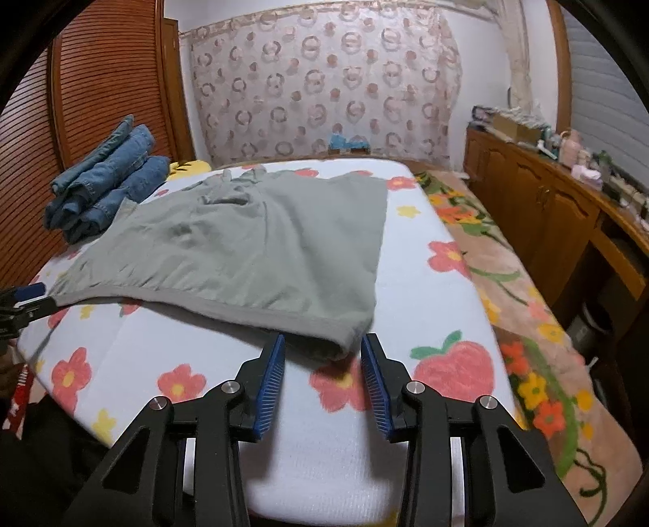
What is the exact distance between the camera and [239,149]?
80.85 inches

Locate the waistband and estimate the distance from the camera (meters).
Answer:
(345, 345), 0.140 meters

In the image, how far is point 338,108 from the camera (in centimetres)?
174.0

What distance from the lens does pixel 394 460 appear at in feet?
0.34

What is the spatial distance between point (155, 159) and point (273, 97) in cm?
181.0

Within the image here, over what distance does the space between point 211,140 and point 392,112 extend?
1664 mm

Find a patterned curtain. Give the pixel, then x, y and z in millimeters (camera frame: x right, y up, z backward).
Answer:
[325, 81], at (13, 1572, -1591)

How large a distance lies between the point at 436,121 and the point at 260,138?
1514 mm

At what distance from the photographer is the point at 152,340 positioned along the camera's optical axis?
174 millimetres

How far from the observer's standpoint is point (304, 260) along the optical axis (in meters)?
0.22

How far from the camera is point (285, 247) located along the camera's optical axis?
0.23 meters

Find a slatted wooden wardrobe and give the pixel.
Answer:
(102, 89)

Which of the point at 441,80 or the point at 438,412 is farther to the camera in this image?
the point at 441,80

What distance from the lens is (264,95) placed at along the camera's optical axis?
1703 mm

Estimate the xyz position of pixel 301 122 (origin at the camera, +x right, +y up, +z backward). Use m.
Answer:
(-0.184, 1.304, -1.848)

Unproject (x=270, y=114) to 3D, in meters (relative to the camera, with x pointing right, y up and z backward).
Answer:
(-0.450, 1.397, -1.812)

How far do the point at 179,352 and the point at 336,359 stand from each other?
4.72 inches

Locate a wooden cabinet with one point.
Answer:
(540,203)

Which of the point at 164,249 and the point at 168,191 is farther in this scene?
the point at 168,191

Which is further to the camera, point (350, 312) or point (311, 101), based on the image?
point (311, 101)

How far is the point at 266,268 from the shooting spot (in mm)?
212
